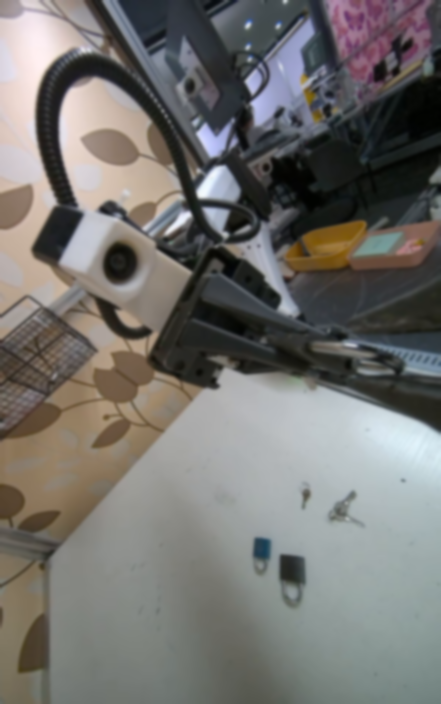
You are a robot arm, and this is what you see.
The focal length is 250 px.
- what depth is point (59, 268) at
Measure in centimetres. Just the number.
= 11.9
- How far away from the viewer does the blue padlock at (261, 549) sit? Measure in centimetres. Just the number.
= 38.1
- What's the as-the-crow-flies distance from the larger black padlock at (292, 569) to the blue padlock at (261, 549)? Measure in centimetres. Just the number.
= 5.0
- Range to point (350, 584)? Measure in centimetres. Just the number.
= 31.1
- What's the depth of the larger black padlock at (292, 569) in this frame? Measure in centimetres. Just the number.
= 34.5
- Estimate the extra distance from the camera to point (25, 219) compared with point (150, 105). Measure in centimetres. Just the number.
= 40.5
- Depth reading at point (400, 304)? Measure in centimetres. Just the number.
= 6.7
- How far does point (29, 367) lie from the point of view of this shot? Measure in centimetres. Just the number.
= 51.0
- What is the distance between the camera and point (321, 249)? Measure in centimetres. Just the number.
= 89.7
